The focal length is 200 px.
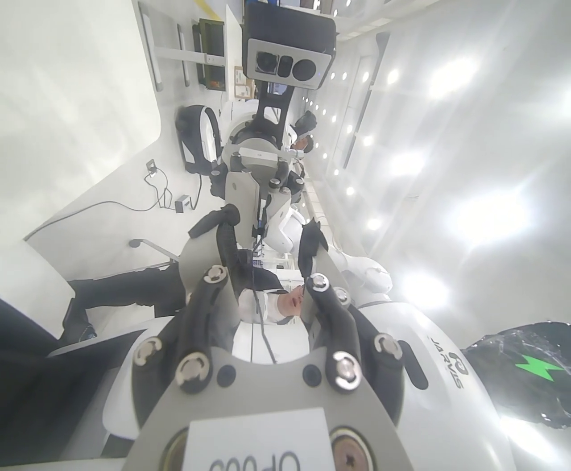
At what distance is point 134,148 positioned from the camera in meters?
0.39

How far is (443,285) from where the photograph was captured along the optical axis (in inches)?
148.30

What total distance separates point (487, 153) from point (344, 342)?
15.935 ft

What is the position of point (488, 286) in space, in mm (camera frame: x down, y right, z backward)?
(834, 3390, -3159)

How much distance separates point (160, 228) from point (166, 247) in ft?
0.69

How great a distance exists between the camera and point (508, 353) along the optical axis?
1.323 feet

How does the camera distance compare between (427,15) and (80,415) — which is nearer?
(80,415)

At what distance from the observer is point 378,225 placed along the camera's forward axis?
503.1 cm

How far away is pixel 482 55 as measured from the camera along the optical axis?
329.7 cm

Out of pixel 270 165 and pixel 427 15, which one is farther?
pixel 427 15

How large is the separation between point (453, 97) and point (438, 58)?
941 mm

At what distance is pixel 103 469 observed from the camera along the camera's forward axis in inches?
10.11

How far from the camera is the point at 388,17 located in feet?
15.02

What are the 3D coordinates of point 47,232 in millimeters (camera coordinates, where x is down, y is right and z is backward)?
(-6, -1011, -884)

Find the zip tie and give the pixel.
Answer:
[262, 326]

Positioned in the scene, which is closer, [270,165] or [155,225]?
[270,165]

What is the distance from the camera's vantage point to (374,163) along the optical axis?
517.1 cm

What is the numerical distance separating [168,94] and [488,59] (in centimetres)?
492.9
